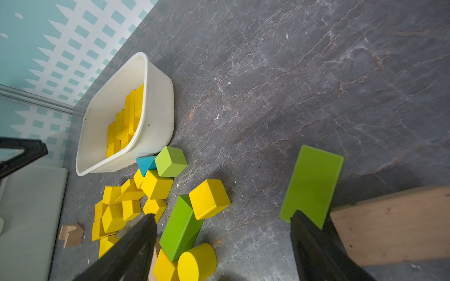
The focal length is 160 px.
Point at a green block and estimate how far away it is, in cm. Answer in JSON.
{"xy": [316, 173], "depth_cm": 11.7}
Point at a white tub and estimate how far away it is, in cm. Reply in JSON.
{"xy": [152, 137], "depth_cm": 22.7}
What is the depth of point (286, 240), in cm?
14.4
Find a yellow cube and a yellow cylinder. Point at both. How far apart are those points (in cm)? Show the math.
Yellow cube: pixel (208, 196), depth ≈ 16.6 cm
Yellow cylinder: pixel (197, 261), depth ≈ 15.8 cm
Difference in the image plane ≈ 6.0 cm
Depth difference = 16.6 - 15.8 = 0.8 cm
Straight-line distance = sqrt(difference in the image plane^2 + depth difference^2) = sqrt(6.0^2 + 0.8^2) = 6.1 cm
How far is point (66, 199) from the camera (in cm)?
50.5
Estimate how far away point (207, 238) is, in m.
0.190
